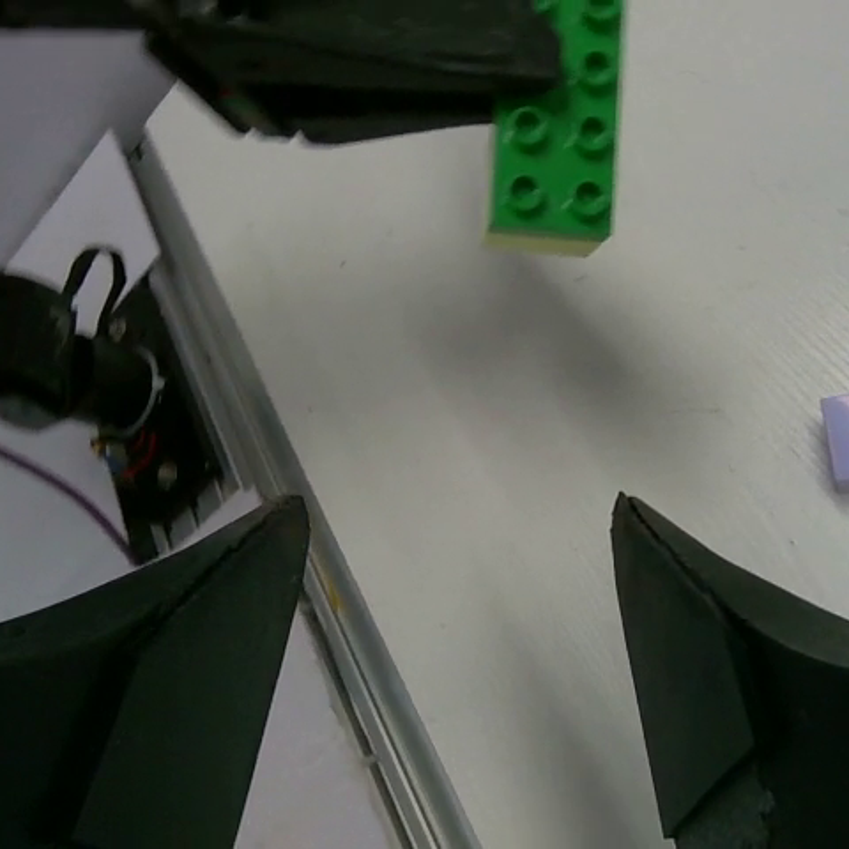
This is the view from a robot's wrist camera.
How much left-right adjustment before the fingers are lined up with the green brick at (556, 137) in inches? Answer in a sentence. -> The left/right displacement of the green brick at (556, 137) relative to the tool tip is 0.9 inches right.
Advance the TCP 1.5 inches along its approach direction: would it remain short of the green brick at (556, 137)? -> yes
